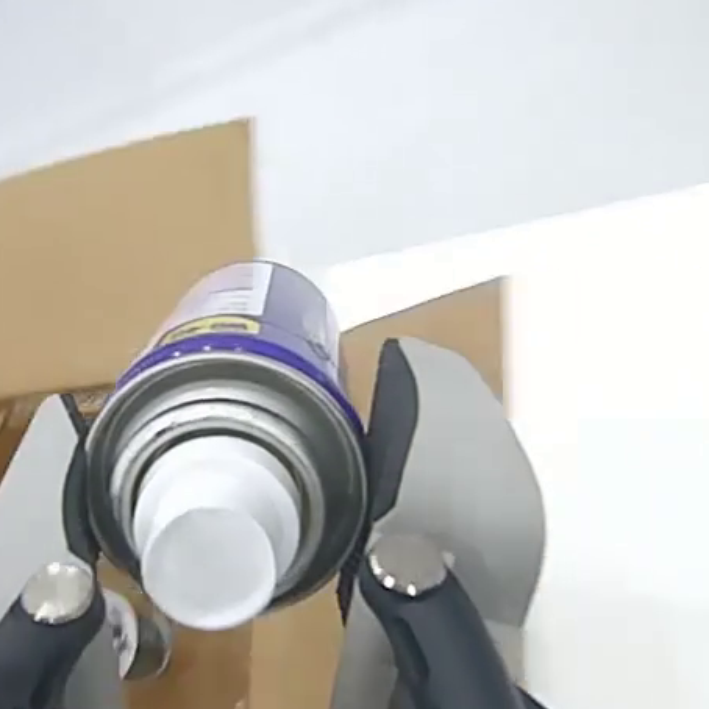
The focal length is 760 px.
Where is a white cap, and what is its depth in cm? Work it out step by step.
Position in the image: (219, 503)
Endpoints: (217, 436), (217, 630)
Size in the image = 630 - 436 = 194 px
Real size ≈ 2.2 cm
Distance from the camera = focal length · real size / size in the image = 760 · 2.2 / 194 = 8.6 cm
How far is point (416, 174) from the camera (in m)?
1.25
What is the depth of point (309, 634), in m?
0.28
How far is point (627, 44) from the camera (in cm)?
117.7
